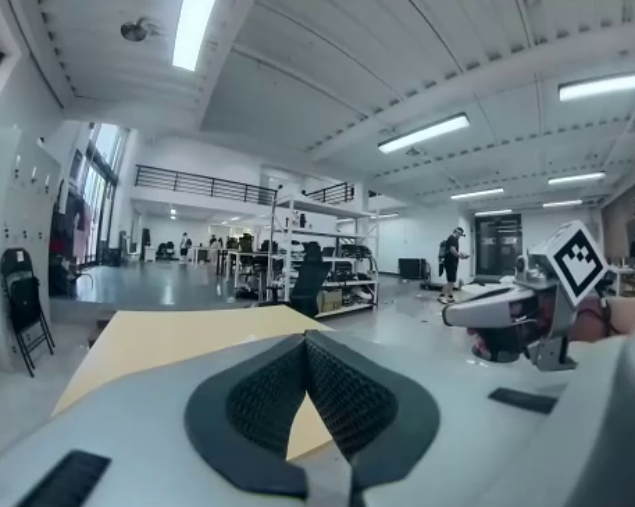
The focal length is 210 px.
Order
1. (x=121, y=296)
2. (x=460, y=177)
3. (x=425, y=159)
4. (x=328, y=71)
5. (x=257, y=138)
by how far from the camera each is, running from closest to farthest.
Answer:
(x=328, y=71) < (x=121, y=296) < (x=257, y=138) < (x=425, y=159) < (x=460, y=177)

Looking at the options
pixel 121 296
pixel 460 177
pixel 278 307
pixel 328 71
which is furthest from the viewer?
pixel 460 177

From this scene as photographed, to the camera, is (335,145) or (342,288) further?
(342,288)

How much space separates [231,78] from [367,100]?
1493 millimetres

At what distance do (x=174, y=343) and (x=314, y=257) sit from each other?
76.47 inches

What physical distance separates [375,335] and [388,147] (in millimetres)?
2467

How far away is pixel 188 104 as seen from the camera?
1.906 metres

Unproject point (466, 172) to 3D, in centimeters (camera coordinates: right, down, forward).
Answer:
(313.7, -161.6, 373.3)

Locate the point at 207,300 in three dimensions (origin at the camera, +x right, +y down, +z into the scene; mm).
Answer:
(-1554, 700, 2747)

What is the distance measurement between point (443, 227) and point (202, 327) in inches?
249.76

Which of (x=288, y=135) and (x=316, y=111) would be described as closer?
(x=316, y=111)

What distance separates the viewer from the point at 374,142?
293.2cm

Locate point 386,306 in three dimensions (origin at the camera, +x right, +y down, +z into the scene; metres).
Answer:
(1.399, 1.071, 4.127)

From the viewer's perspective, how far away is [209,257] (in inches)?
223.29

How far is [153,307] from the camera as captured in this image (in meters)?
2.090

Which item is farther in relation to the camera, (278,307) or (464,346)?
(464,346)

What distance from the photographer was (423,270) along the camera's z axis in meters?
5.903

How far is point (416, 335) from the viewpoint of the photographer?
273.3 centimetres

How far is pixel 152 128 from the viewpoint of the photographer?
6.311ft

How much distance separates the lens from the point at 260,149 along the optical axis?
9.354 feet

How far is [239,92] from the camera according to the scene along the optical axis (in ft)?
5.943

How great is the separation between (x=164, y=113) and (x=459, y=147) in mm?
4307

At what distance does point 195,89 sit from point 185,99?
0.245 meters
